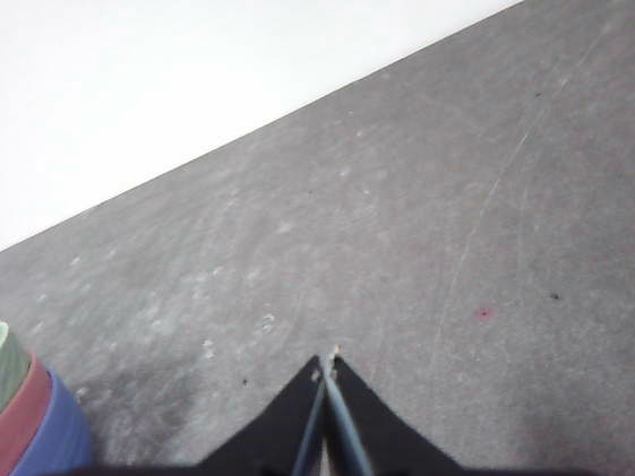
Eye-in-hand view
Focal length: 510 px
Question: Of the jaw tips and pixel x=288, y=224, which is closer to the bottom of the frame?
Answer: the jaw tips

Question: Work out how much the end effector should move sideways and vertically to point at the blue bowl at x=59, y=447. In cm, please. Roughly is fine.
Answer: 14 centimetres left / 12 centimetres down

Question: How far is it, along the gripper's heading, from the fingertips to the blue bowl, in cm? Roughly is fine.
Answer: 11 centimetres

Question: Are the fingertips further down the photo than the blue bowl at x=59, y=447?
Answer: no

